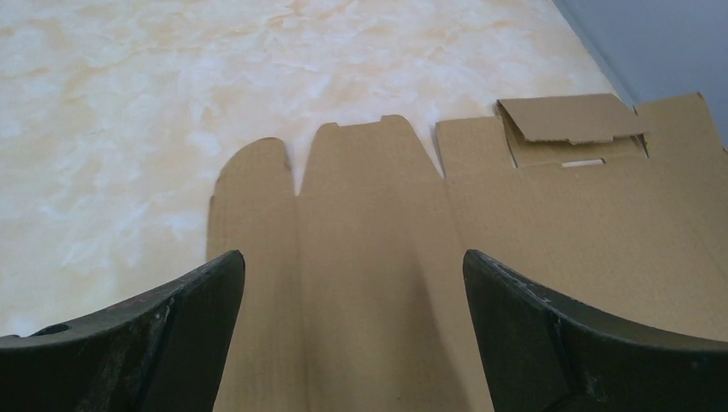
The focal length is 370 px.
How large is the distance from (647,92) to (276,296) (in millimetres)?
322

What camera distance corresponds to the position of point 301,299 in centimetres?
19.1

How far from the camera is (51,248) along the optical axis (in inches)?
7.94

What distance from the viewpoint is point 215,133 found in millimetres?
243

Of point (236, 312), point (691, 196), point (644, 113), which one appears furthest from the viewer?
point (644, 113)

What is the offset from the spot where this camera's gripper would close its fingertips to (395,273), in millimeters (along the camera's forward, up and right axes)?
(50, -14, 21)

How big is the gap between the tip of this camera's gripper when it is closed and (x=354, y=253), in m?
0.055

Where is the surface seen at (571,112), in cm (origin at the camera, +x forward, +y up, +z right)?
(24.7, 6.4, 13.9)

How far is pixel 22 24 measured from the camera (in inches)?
11.24

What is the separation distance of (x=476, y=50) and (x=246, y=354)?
267mm

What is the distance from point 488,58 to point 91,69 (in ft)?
0.966

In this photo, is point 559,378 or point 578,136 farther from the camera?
point 578,136

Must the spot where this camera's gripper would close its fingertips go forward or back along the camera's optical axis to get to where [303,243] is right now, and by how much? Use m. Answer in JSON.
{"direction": "forward", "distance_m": 0.056}

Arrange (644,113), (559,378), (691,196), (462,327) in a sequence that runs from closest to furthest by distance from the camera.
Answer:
(559,378) < (462,327) < (691,196) < (644,113)

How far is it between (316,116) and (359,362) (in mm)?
159

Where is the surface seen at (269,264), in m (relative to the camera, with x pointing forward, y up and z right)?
(0.199, -0.030, -0.051)

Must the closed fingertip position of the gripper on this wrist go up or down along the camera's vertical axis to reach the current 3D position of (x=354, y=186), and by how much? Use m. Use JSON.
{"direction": "up", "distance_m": 0.034}

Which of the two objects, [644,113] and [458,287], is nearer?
[458,287]

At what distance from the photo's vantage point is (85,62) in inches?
10.59

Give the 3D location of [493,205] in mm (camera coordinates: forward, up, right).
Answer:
(221, 2, 77)

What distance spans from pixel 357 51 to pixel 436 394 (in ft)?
0.786

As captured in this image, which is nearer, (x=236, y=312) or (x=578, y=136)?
(x=236, y=312)

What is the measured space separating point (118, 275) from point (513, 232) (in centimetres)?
21.8

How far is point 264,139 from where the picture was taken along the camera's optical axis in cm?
23.5

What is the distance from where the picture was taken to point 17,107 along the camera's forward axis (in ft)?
0.810

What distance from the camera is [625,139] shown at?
24.7cm

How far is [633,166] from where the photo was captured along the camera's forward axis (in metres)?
0.237
